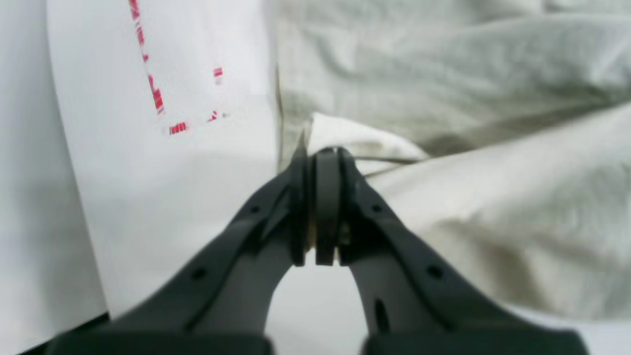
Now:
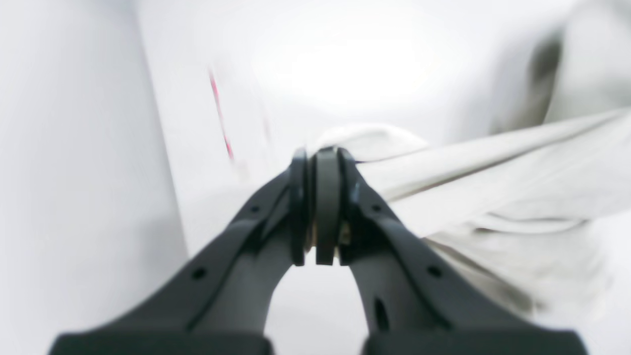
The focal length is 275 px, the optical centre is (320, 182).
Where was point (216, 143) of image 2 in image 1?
[130, 74]
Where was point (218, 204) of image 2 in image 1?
[132, 165]
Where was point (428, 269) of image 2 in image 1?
on the gripper
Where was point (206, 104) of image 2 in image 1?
[115, 14]
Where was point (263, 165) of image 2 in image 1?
[203, 111]
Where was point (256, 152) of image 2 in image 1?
[193, 91]
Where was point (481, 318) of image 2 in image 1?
on the gripper
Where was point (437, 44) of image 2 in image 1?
out of view
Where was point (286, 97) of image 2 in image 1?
[243, 11]
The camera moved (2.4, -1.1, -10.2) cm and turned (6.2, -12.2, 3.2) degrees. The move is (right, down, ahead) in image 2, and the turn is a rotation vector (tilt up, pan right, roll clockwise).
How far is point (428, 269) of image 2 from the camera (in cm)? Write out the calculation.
Same point in image 1: it moves with the camera, so can't triangulate
Depth: about 6.5 cm
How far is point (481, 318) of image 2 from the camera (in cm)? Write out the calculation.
Same point in image 1: it moves with the camera, so can't triangulate
Depth: about 5.2 cm
